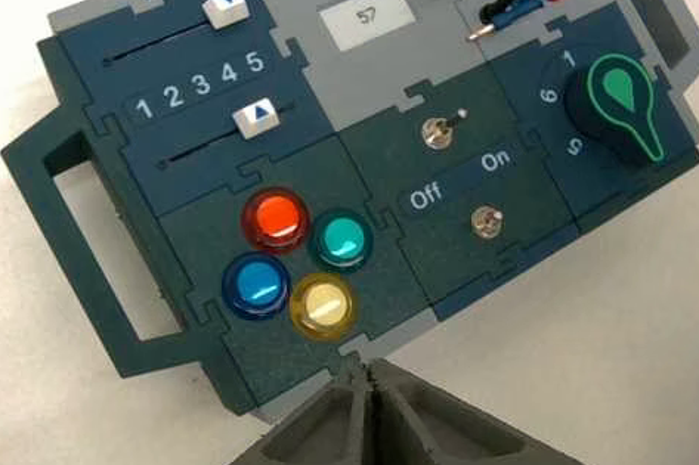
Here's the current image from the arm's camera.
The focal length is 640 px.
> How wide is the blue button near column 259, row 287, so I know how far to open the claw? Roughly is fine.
3 centimeters
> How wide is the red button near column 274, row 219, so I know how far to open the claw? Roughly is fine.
3 centimeters
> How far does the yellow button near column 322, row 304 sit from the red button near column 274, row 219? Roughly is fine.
5 centimeters
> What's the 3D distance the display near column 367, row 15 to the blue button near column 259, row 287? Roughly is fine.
16 centimeters
